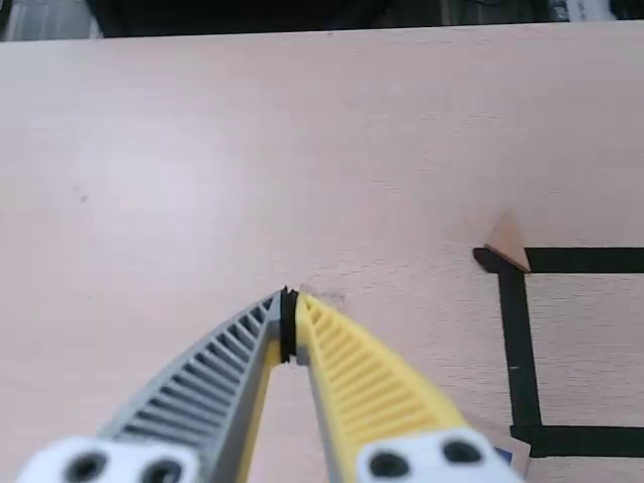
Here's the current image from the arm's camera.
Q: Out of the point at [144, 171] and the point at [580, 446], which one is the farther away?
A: The point at [144, 171].
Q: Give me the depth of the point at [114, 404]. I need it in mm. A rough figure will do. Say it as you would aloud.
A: Three hundred twenty-four millimetres.
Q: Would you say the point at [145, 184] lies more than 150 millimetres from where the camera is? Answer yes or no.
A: Yes.
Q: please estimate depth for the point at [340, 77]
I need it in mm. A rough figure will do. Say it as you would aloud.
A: Three hundred eighty-one millimetres.
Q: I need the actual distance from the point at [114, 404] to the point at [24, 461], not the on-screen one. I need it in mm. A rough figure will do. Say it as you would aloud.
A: Seventy-three millimetres.
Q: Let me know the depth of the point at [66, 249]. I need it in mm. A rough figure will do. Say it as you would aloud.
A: Three hundred fifty-three millimetres.
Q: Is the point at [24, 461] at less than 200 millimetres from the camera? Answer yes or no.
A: No.
